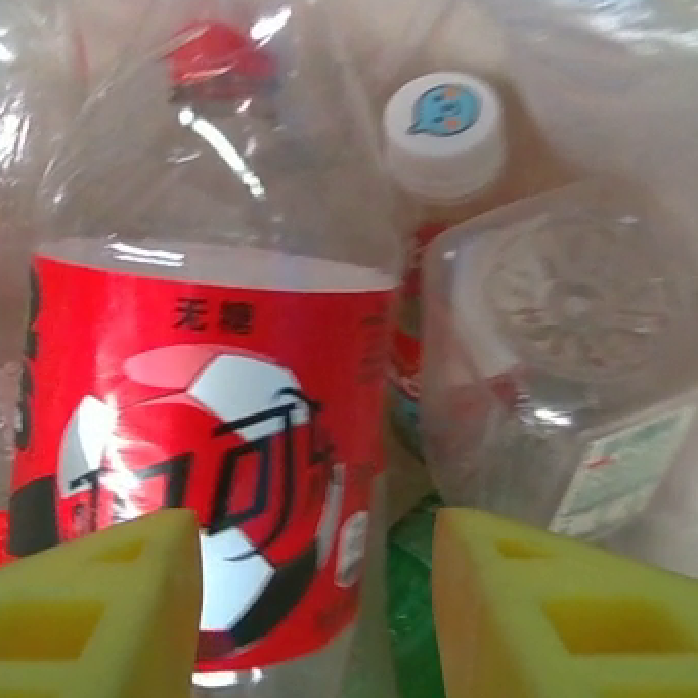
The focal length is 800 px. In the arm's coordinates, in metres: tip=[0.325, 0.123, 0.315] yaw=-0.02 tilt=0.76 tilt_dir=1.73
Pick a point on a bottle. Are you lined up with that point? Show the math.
Bottle: pixel (215, 263)
Going straight down, the gripper lands at: (366, 526)
Gap right in the image: about -0.021 m
Gap up in the image: about 0.043 m
Image right, in the arm's axes = (cos(yaw), sin(yaw)) = (cos(-0.02), sin(-0.02)) = (1.000, -0.020)
Image up, in the arm's axes = (-sin(yaw), cos(yaw)) = (0.020, 1.000)
Move = gap right * image right + gap up * image up = -0.021 * (1.000, -0.020) + 0.043 * (0.020, 1.000) = (-0.020, 0.043) m
New position = tip + move = (0.325, 0.123) + (-0.020, 0.043) = (0.305, 0.166) m
Length of the move = sqrt((-0.020)^2 + 0.043^2) = 0.047 m
Lined up (within 0.02 m)? 0.047 >= 0.02, so no
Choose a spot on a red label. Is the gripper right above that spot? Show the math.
Red label: pixel (222, 402)
Going straight down, the gripper lands at: (366, 526)
Gap right in the image: about -0.019 m
Gap up in the image: about 0.020 m
Image right, in the arm's axes = (cos(yaw), sin(yaw)) = (cos(-0.02), sin(-0.02)) = (1.000, -0.020)
Image up, in the arm's axes = (-sin(yaw), cos(yaw)) = (0.020, 1.000)
Move = gap right * image right + gap up * image up = -0.019 * (1.000, -0.020) + 0.020 * (0.020, 1.000) = (-0.019, 0.020) m
New position = tip + move = (0.325, 0.123) + (-0.019, 0.020) = (0.306, 0.143) m
Length of the move = sqrt((-0.019)^2 + 0.020^2) = 0.028 m
Lined up (within 0.02 m)? 0.028 >= 0.02, so no
